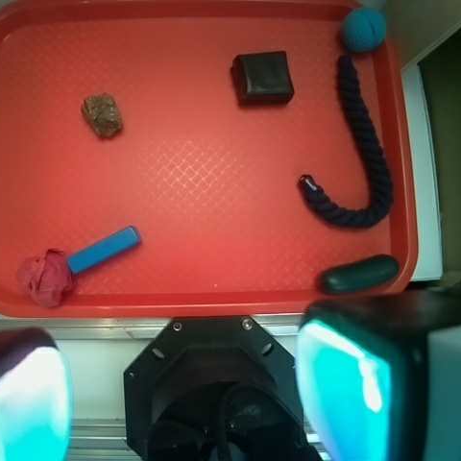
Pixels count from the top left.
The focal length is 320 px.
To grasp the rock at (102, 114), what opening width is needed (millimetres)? 32 mm
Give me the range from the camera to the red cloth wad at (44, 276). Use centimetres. 26.1 cm
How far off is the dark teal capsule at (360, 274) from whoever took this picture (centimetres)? 27.7 cm
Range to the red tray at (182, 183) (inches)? 11.5 in
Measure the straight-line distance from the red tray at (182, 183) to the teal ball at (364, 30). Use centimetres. 23.0 cm
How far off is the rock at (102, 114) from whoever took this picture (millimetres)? 282 mm
